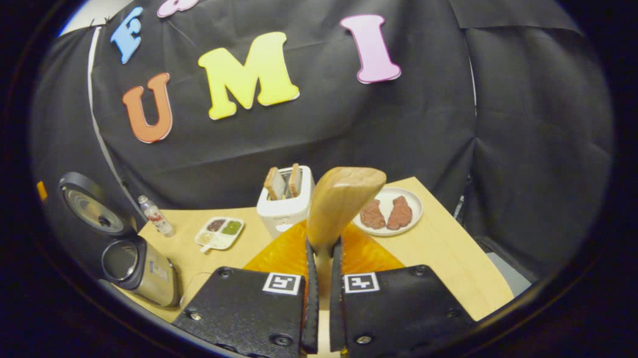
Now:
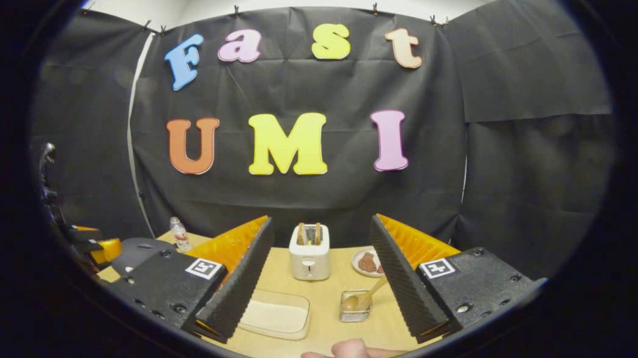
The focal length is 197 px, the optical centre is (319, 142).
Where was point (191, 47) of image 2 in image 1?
[132, 20]
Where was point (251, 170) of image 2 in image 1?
[212, 115]
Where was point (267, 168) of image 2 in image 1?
[229, 107]
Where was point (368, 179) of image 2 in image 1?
[354, 97]
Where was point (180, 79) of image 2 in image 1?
[126, 51]
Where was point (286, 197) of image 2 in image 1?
[258, 137]
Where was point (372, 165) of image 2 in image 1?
[354, 77]
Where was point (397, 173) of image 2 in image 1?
[389, 85]
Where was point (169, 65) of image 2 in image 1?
[115, 45]
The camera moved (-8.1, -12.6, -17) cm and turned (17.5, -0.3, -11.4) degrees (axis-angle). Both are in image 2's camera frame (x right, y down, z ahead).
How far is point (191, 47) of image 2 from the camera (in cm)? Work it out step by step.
In image 1: (132, 20)
Lens distortion: too large to triangulate
Estimated depth ≈ 79.9 cm
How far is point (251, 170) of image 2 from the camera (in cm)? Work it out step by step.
In image 1: (212, 115)
Lens distortion: too large to triangulate
Estimated depth ≈ 84.3 cm
